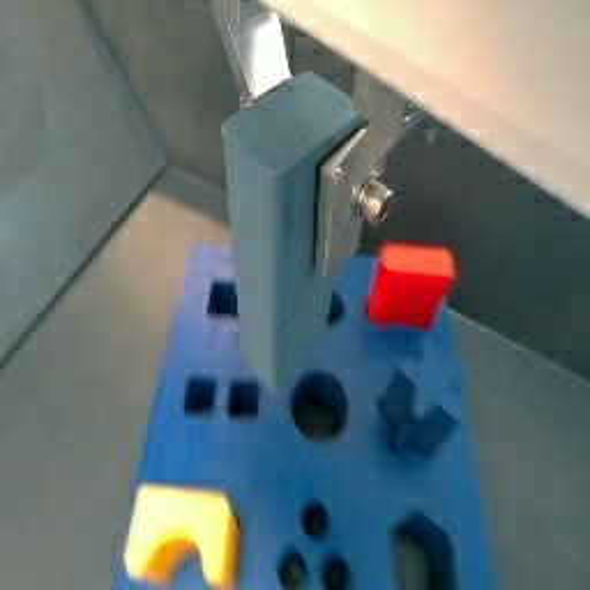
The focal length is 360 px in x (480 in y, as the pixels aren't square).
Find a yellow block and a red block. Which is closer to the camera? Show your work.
Yellow block: pixel (169, 526), depth: about 18.3 cm
Red block: pixel (411, 284), depth: about 26.3 cm
Depths: 18.3 < 26.3
Answer: yellow block
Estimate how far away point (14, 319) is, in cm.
33.9
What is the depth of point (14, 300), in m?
0.34
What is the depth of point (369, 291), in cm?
31.1
